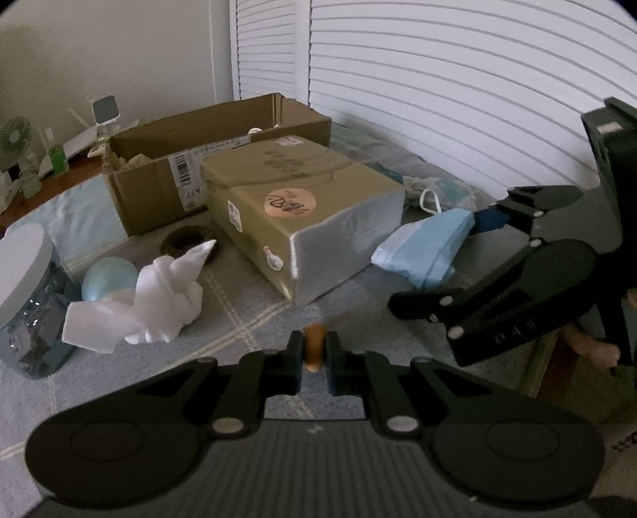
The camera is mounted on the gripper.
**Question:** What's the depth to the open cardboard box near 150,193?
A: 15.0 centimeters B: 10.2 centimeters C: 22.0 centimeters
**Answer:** C

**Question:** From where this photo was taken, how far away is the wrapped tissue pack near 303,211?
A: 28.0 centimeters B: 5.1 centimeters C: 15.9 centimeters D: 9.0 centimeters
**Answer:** C

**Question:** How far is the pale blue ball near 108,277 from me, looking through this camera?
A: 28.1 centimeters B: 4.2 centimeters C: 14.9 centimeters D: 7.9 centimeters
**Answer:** C

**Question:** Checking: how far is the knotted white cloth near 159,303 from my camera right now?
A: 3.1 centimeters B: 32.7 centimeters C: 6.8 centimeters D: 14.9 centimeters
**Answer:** D

